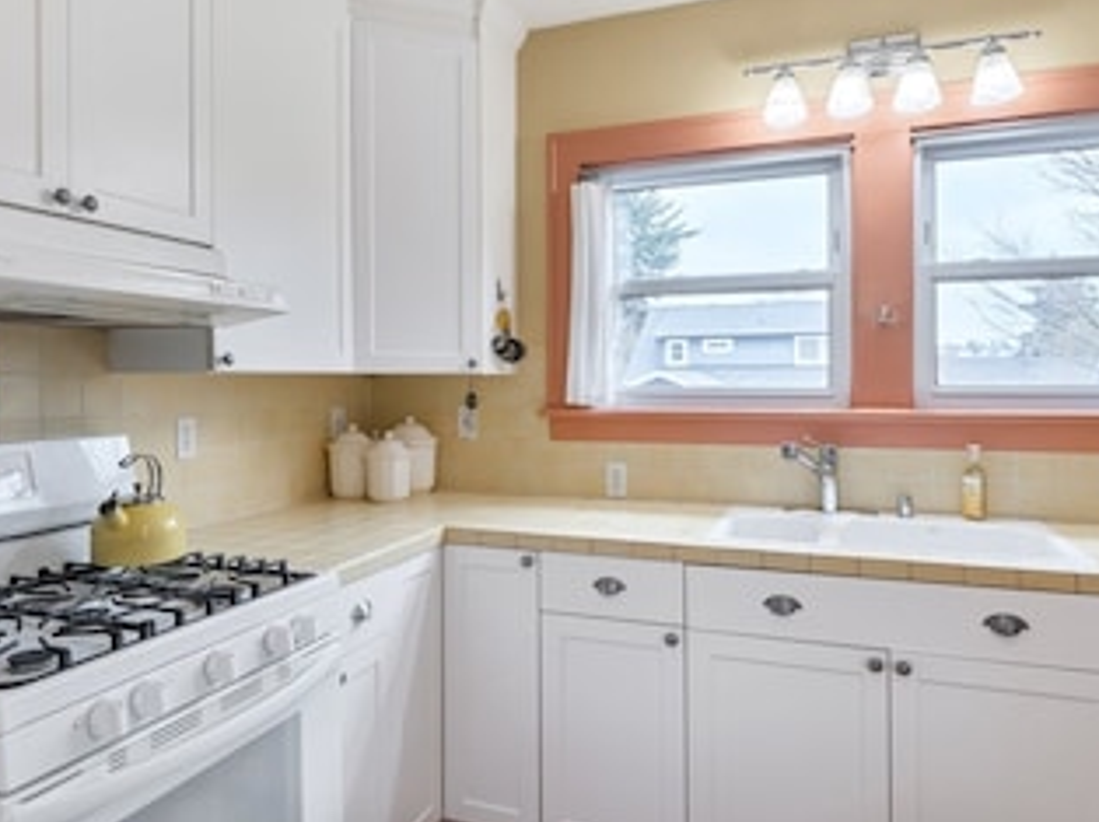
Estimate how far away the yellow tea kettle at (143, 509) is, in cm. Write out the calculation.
Endpoints: (138, 451), (138, 567)
True size ≈ 24.7 cm
Size in the image = 567 - 451 = 116 px
Focal length ≈ 850 px
Depth = focal length × true size / size in the image = 850 × 24.7 / 116 = 181.0 cm
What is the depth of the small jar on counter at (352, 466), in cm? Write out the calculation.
Endpoints: (352, 422), (345, 500)
True size ≈ 25.9 cm
Size in the image = √((352 - 345)² + (500 - 422)²) = 78 px
Depth = focal length × true size / size in the image = 850 × 25.9 / 78 = 282.2 cm
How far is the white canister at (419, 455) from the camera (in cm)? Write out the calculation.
Endpoints: (406, 416), (431, 493)
True size ≈ 27.7 cm
Size in the image = √((431 - 406)² + (493 - 416)²) = 81 px
Depth = focal length × true size / size in the image = 850 × 27.7 / 81 = 290.7 cm
